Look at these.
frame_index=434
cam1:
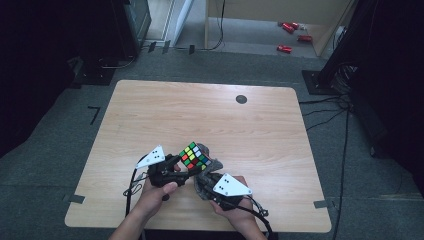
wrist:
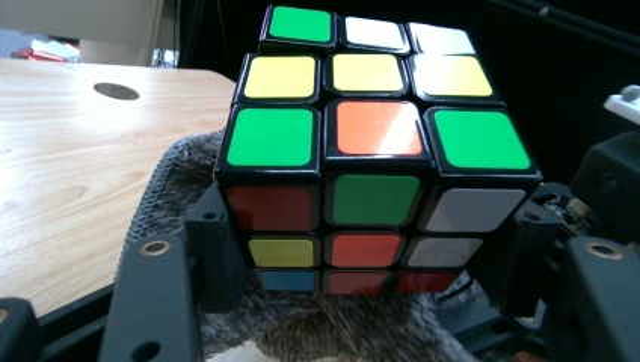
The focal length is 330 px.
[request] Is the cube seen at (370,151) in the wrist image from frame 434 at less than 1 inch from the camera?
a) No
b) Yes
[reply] a) No
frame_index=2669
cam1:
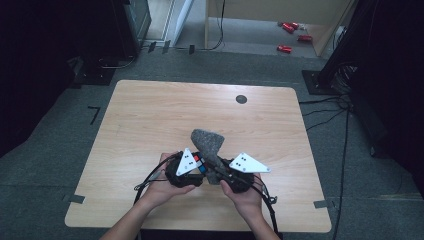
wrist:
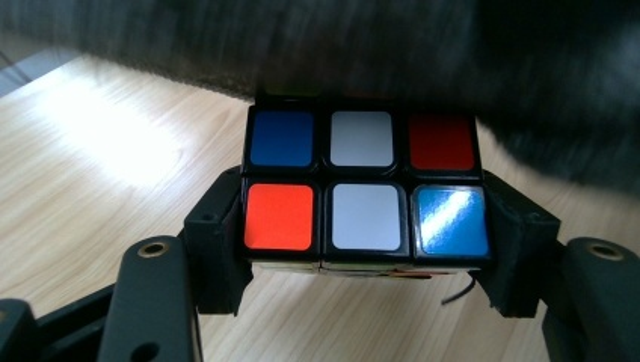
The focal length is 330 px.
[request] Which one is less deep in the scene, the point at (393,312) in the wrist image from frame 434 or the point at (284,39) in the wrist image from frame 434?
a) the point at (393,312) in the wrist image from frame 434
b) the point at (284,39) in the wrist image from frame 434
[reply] b) the point at (284,39) in the wrist image from frame 434
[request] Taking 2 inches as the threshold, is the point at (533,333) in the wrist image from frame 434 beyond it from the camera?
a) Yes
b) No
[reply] a) Yes
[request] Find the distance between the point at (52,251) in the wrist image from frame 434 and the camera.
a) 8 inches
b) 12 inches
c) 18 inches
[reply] a) 8 inches
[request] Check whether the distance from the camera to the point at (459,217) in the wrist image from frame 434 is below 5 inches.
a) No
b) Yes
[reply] b) Yes
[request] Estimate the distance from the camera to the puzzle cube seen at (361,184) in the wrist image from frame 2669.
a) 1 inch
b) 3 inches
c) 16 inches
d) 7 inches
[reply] b) 3 inches
